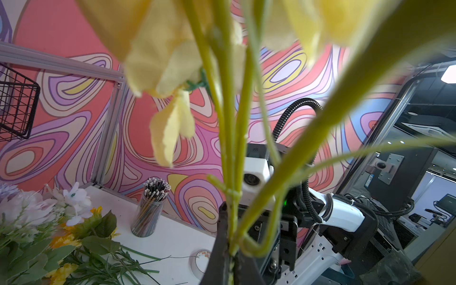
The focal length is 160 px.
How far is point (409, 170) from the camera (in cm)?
54.8
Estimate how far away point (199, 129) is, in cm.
66.6
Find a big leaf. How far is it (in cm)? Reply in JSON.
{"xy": [100, 245], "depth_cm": 43.3}
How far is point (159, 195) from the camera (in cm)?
54.1
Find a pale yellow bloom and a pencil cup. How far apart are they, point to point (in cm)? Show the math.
Pale yellow bloom: at (67, 269), depth ≈ 37.4 cm
Pencil cup: at (148, 212), depth ≈ 55.4 cm
Gap in the image plane ≈ 11.1 cm
Depth gap = 55.4 − 37.4 = 18.0 cm
Total distance = √(gap in the image plane² + depth gap²) = √(11.1² + 18.0²) = 21.1 cm
